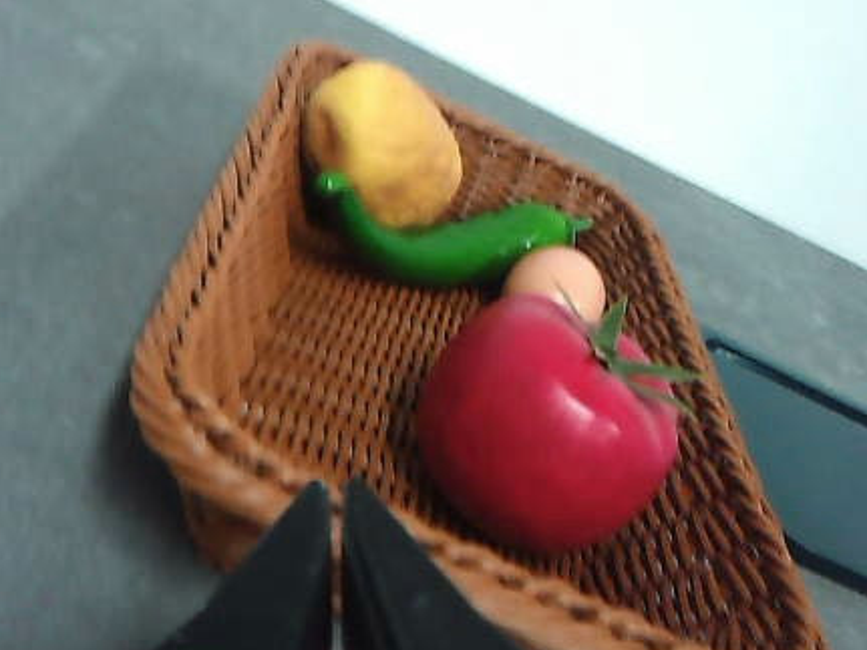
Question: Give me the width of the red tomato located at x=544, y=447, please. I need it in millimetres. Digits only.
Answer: 73

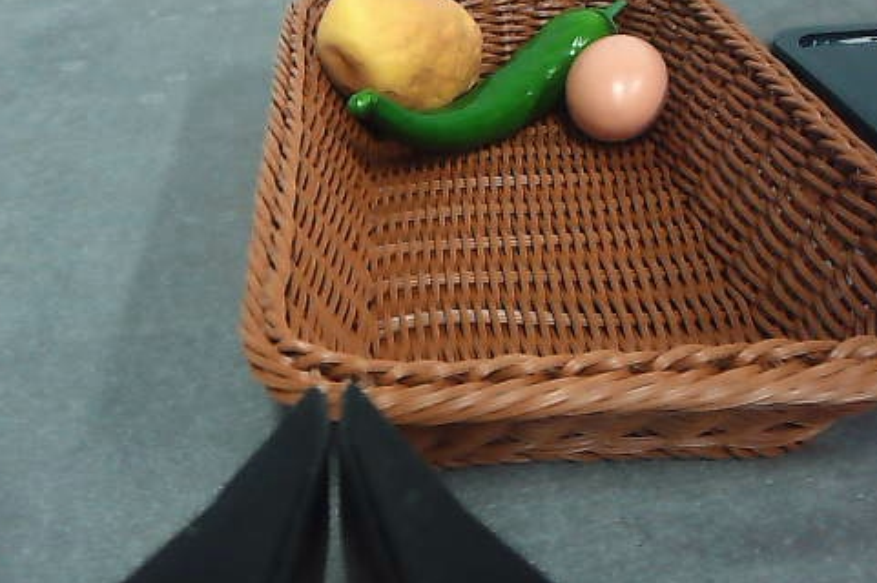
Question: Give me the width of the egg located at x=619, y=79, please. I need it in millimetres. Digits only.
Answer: 41

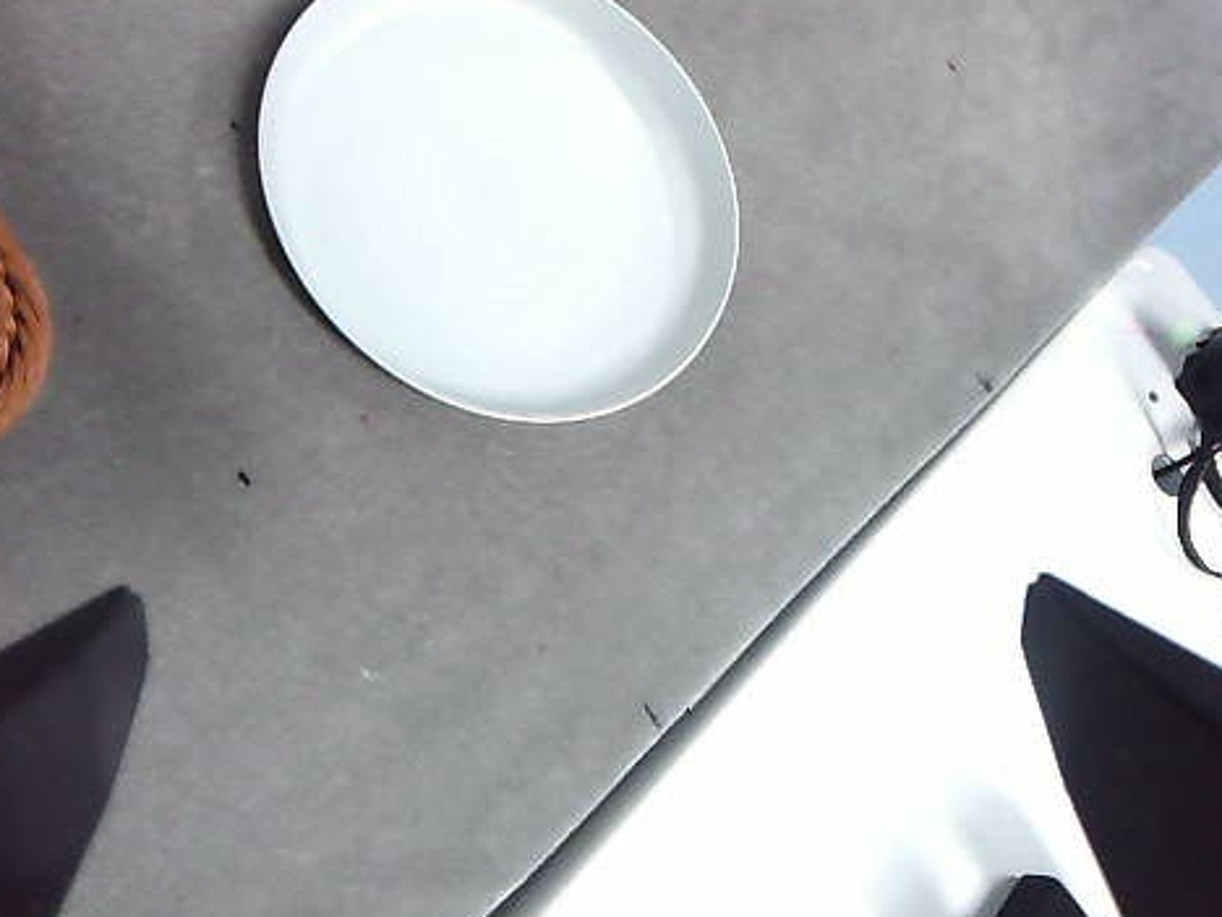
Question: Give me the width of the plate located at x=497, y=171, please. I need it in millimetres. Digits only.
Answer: 189

